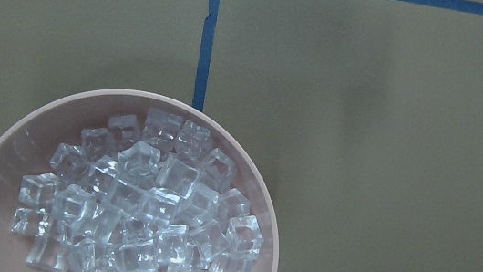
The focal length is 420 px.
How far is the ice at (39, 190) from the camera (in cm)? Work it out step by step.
Physical span ≈ 2.6 cm
Opposite edges: (35, 208), (43, 173)
Span in the image = √((43 − 35)² + (208 − 173)²) = 36 px
Depth = focal length × physical span / span in the image = 420 × 2.6 / 36 = 30.3 cm
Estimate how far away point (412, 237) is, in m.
0.37
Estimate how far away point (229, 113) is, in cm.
36.3
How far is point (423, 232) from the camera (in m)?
0.37
